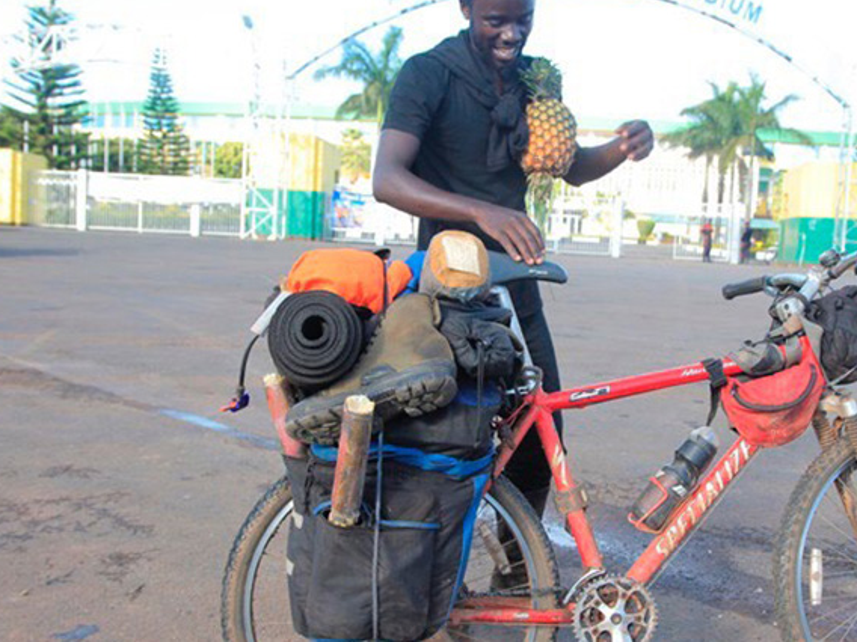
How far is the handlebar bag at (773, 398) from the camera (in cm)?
247.9
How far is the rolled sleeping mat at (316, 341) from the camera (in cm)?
215.4
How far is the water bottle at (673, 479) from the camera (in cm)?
253.9
